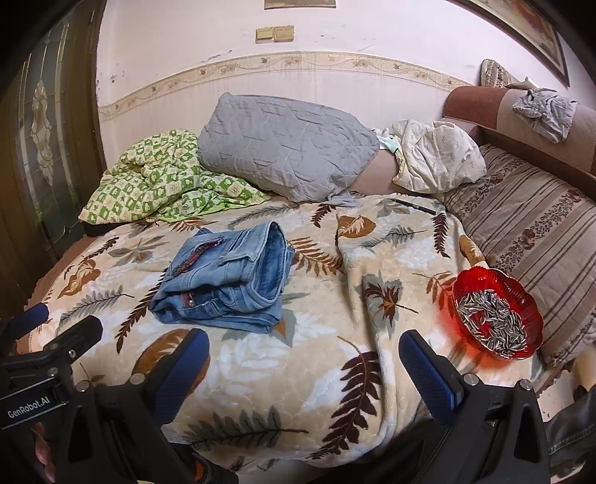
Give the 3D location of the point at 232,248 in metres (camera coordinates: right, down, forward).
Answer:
(-0.111, -0.019, 0.355)

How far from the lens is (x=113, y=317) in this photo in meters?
0.298

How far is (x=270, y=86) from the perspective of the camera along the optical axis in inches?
31.11

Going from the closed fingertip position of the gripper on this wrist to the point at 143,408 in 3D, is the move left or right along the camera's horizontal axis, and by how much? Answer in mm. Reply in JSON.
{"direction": "left", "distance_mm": 52}

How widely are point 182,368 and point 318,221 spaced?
0.532 metres

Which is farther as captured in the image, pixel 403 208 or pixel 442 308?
pixel 403 208

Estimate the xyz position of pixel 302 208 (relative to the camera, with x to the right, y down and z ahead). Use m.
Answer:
(0.002, -0.147, 0.631)

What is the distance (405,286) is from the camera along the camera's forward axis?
384 mm

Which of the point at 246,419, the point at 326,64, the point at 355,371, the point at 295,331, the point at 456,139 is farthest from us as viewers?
the point at 326,64

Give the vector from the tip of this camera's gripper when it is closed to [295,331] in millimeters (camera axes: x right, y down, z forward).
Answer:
(-10, 61, 179)

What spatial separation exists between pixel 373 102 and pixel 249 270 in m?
0.990

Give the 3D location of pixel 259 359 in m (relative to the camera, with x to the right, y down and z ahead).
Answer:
(-0.055, 0.127, 0.271)

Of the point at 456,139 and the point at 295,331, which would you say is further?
the point at 456,139

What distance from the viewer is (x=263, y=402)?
0.230 m

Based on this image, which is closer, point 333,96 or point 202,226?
point 202,226

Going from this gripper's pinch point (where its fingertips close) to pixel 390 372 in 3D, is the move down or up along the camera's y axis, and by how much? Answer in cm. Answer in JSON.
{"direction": "down", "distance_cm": 9.6}

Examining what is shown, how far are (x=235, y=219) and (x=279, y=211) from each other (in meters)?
0.126

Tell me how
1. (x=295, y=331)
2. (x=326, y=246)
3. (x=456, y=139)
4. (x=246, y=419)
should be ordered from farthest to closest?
(x=456, y=139) > (x=326, y=246) > (x=295, y=331) > (x=246, y=419)

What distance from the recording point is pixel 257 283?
11.96 inches

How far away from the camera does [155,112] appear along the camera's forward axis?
0.806m

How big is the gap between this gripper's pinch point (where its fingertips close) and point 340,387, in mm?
168

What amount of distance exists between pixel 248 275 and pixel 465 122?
101.8 cm

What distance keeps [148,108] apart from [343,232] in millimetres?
1185

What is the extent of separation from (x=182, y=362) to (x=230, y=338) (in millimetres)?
228

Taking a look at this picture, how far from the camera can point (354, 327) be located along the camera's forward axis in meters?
0.309

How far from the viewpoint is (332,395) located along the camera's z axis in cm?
23.6

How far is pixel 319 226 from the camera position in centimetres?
56.1
